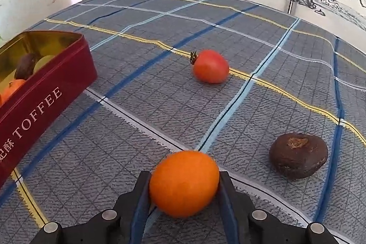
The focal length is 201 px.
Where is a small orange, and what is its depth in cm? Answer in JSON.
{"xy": [184, 183], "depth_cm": 9.6}
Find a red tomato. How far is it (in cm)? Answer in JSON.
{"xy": [211, 66], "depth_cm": 17.6}
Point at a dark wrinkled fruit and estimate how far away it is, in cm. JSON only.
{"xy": [298, 154], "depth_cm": 11.1}
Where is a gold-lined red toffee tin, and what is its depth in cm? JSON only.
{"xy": [46, 99], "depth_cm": 14.6}
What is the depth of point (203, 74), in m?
0.180
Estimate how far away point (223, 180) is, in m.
0.102
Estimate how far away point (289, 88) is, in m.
0.190
